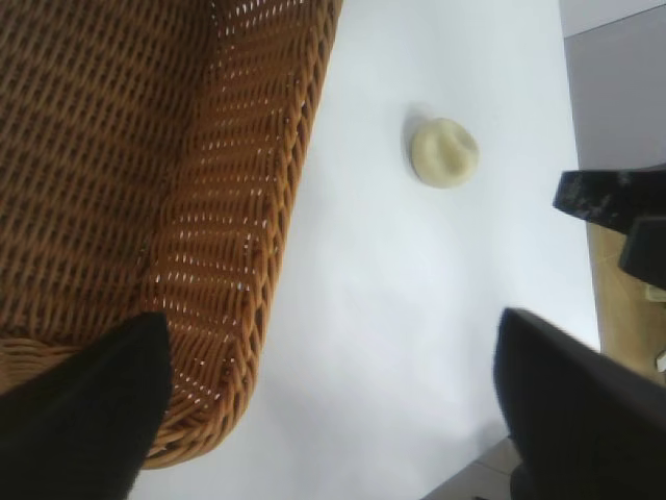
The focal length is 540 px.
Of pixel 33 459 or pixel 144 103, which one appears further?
pixel 144 103

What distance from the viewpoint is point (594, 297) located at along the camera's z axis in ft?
2.26

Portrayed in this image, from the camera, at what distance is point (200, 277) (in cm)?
27.3

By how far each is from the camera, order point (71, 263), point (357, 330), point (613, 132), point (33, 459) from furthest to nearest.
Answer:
point (613, 132) > point (357, 330) > point (71, 263) > point (33, 459)

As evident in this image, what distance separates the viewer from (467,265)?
0.51 meters

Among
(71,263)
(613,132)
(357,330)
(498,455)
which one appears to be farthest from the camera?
(613,132)

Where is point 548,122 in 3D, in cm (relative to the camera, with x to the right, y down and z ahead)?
(24.3, -13.2, 62.7)

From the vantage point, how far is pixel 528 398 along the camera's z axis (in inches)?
4.25

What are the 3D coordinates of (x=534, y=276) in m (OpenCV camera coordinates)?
(0.214, 0.045, 0.591)

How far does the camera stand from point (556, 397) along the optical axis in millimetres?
97

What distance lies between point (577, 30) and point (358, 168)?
79.3 cm

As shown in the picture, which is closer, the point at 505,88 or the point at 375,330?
the point at 375,330

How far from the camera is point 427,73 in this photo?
481 millimetres

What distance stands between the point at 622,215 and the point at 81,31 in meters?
0.29

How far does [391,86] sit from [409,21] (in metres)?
0.07

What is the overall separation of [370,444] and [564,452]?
0.35 metres

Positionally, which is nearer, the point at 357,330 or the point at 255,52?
the point at 255,52

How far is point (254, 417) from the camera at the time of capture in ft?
1.15

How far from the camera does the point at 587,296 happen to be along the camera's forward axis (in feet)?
2.20

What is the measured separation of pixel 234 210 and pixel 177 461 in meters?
0.12

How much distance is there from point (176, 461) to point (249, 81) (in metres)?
0.20

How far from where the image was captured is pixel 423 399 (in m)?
0.46

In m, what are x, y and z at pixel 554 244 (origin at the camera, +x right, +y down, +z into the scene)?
(0.248, 0.010, 0.624)
